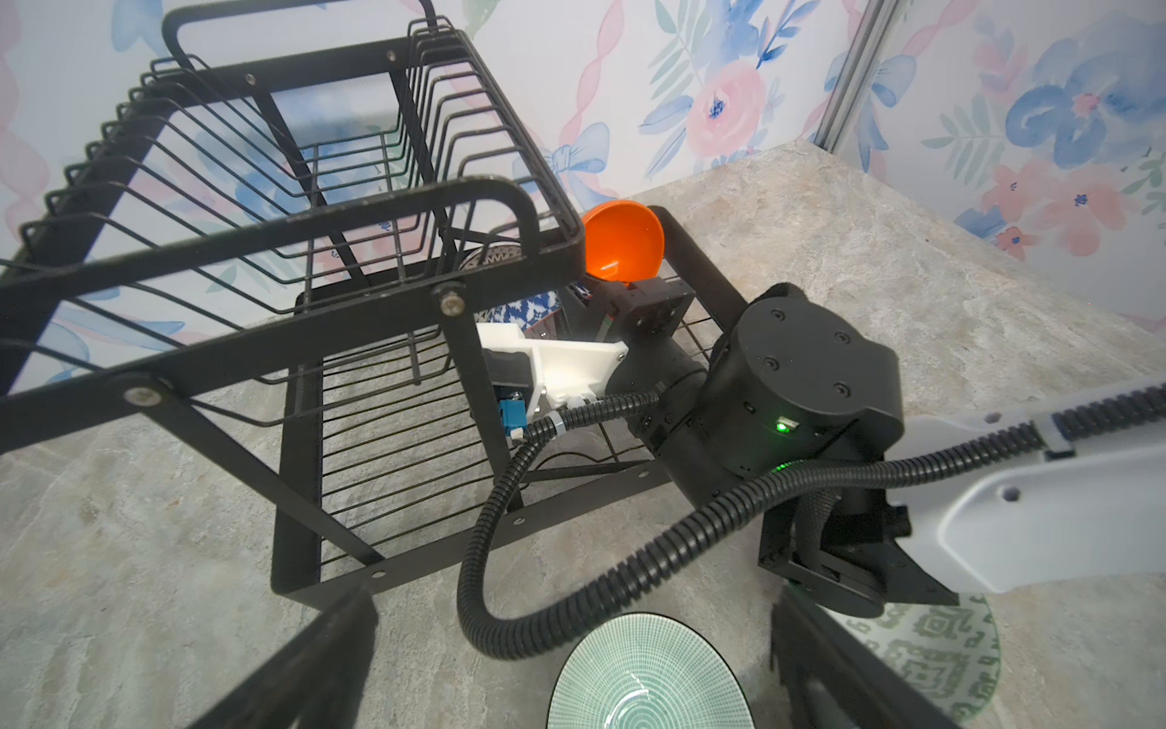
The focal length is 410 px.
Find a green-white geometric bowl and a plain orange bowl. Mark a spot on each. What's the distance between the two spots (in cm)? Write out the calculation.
Green-white geometric bowl: pixel (645, 674), depth ≈ 27.4 cm
Plain orange bowl: pixel (625, 231), depth ≈ 43.0 cm
Offset in the image plane ≈ 32.8 cm
Depth offset = 43.0 − 27.4 = 15.6 cm
Distance = √(offset in the image plane² + depth offset²) = √(32.8² + 15.6²) = 36.3 cm
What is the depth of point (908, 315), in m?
0.47
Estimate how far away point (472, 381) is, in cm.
18.5
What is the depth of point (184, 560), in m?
0.33
